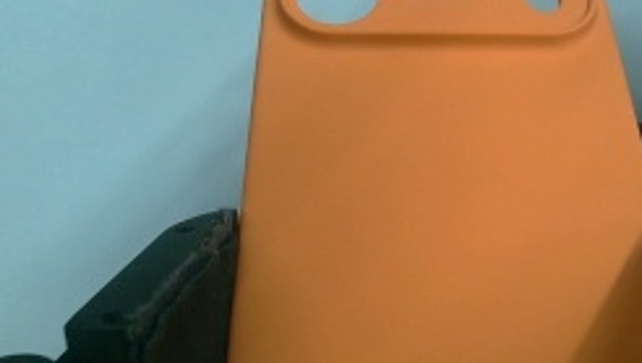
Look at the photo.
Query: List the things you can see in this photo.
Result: Orange phone case, dark gripper finger, pale blue surface
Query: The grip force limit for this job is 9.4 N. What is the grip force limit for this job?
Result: The grip force limit is 9.4 N.
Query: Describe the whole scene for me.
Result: An orange phone case with cutouts near its top edge fills much of the view. A dark gripper finger with a worn-looking inner face is beside it at the lower left. Behind them is a plain, pale blue surface.
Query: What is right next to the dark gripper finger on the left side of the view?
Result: An orange phone case is right next to the gripper finger.
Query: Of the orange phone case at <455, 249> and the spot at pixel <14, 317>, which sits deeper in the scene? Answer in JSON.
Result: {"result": "spot at pixel <14, 317>"}
